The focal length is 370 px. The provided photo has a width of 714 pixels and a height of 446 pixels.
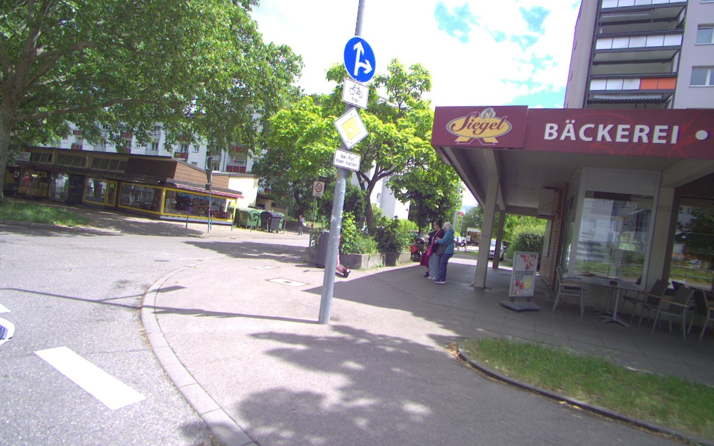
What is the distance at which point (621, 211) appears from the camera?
2484 centimetres

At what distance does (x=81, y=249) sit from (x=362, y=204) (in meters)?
7.90

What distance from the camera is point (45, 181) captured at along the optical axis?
34753 millimetres

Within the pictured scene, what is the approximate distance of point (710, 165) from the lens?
6.23 meters

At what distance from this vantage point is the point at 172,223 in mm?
22783

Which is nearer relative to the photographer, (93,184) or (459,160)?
(459,160)

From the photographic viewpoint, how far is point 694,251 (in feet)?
39.4

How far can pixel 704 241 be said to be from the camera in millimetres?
12232

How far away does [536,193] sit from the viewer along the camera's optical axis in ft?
43.7

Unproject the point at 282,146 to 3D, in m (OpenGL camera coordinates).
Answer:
(-2.85, 3.12, -13.67)

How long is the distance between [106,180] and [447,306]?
26.4m

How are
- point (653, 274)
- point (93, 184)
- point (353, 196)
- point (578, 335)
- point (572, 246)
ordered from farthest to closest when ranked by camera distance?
point (93, 184)
point (353, 196)
point (572, 246)
point (653, 274)
point (578, 335)

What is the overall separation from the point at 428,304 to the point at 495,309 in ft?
4.63

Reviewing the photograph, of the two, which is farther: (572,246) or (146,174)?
(146,174)

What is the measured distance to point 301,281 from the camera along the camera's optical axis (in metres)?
8.50

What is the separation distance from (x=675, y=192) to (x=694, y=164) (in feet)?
4.83

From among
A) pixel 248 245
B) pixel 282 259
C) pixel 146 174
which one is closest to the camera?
pixel 282 259

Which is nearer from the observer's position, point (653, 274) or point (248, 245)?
point (653, 274)

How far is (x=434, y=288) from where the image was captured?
9.10 m

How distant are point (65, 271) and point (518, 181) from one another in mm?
11926

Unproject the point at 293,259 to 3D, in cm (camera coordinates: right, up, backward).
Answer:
(-226, -90, -1281)

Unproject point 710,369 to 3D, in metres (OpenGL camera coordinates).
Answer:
(5.05, -1.88, -5.27)

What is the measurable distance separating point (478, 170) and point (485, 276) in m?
3.20
